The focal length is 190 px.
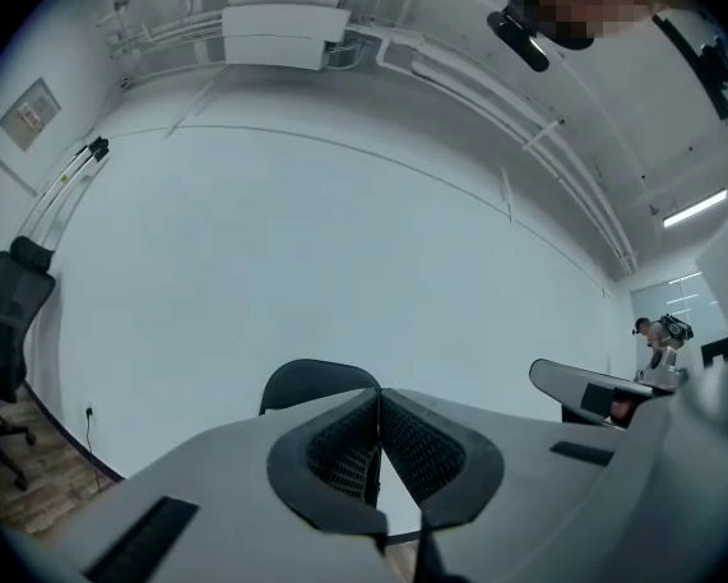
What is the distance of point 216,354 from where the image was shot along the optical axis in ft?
2.100

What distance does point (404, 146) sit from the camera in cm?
116.3

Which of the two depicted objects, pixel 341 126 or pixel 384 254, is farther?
pixel 341 126

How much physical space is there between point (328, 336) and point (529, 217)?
6.377ft

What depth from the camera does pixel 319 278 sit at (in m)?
0.806

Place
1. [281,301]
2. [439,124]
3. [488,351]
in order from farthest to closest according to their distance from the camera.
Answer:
[439,124] > [488,351] > [281,301]

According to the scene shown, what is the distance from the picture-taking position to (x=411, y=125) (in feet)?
4.149

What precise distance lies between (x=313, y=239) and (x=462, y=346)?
0.882 metres

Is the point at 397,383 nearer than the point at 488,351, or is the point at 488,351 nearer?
the point at 397,383

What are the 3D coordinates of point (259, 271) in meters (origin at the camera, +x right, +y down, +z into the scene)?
(-0.439, -0.086, 0.758)

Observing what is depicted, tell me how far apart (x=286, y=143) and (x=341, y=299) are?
100.4 cm

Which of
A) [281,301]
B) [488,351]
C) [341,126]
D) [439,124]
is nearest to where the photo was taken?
[281,301]

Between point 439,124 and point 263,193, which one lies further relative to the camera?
point 439,124

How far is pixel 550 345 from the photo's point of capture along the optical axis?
103.5 cm

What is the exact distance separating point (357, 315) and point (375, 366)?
225 mm

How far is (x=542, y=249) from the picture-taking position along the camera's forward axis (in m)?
1.277

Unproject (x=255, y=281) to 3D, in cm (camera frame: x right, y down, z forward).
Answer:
(-44.8, -4.3, 74.5)

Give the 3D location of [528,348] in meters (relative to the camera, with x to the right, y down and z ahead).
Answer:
(1.062, 0.372, 0.970)

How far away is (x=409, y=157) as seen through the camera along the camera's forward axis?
3.718 ft

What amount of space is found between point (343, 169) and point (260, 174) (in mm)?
450

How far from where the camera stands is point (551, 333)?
1.065 m

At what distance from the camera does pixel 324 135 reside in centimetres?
103.0

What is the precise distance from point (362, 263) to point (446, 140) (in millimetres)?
1439
